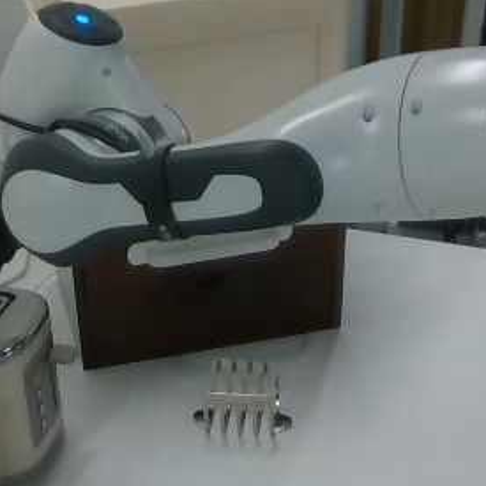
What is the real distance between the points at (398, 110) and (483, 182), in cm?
7.0
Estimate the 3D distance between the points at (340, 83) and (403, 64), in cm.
4.2
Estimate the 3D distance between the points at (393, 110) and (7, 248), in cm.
41.2
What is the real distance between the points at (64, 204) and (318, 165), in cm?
18.6
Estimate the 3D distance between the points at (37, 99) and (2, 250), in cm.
17.5
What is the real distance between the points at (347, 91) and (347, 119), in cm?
2.3
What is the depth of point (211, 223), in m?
0.739
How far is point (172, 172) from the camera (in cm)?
73.5
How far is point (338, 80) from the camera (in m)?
0.724
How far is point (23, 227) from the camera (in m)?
0.802
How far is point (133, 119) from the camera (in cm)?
84.5
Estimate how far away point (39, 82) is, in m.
0.848
